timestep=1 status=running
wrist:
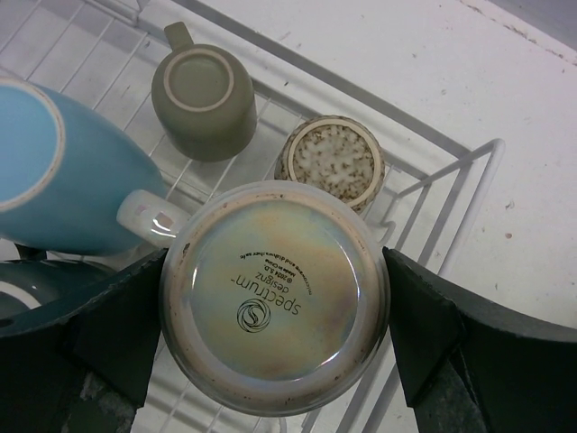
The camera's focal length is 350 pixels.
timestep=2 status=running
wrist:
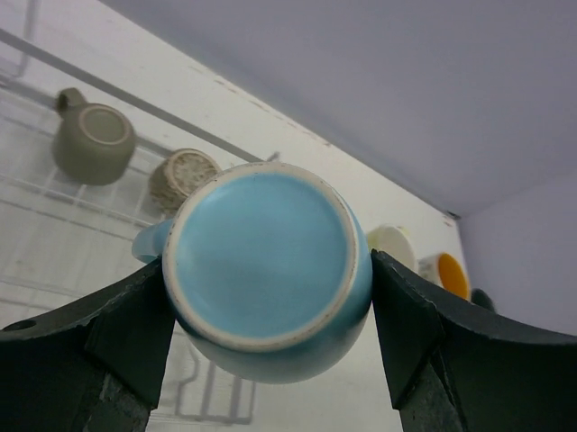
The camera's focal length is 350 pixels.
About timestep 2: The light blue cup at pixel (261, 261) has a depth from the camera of 99 millimetres.
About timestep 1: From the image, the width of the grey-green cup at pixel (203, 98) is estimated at 60 millimetres.
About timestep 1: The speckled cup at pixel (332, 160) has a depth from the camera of 218 millimetres.
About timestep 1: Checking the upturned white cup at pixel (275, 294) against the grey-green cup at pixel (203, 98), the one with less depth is the upturned white cup.
